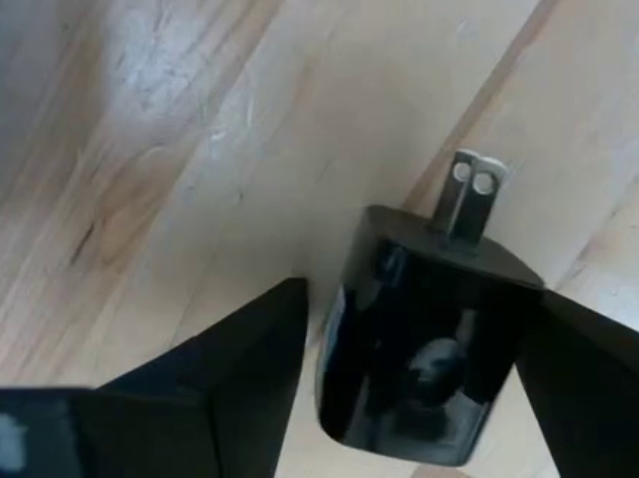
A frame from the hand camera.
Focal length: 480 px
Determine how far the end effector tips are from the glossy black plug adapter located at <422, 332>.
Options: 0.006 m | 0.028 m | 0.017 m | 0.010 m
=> 0.028 m
